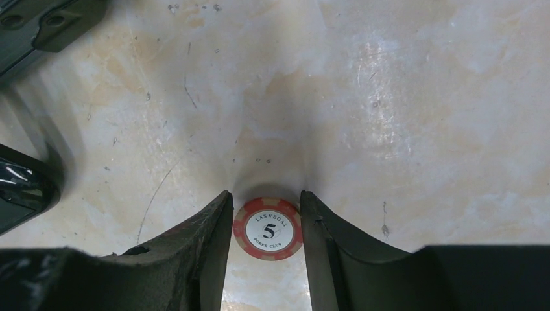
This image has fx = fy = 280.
Estimate depth: the stray red chip at (266, 225). -> It's roughly 0.153m from the lens.
How far laterally do the gripper fingers have to travel to be aligned with the stray red chip at (266, 225)? -> I'd say 0.001m left.
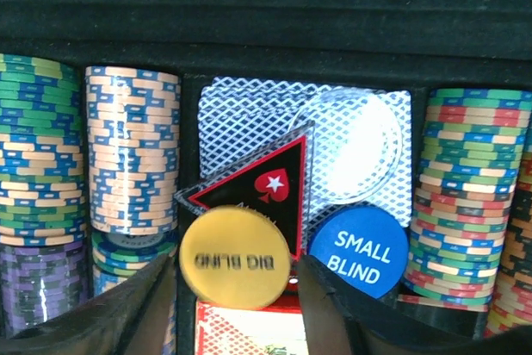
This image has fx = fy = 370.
Estimate depth: the blue button at (360, 245). -> It's roughly 0.171m from the lens.
How far laterally do the gripper fingers have to travel to be aligned with the blue button at (360, 245)? -> I'd say 0.056m right.
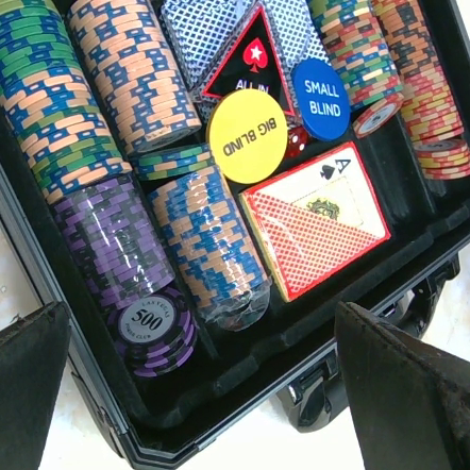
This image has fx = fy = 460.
Estimate depth: the yellow button at (248, 122). -> It's roughly 0.234m from the lens.
How far laterally do the gripper fingers have to travel to be aligned with the yellow button at (248, 122)? -> I'd say 0.024m right.
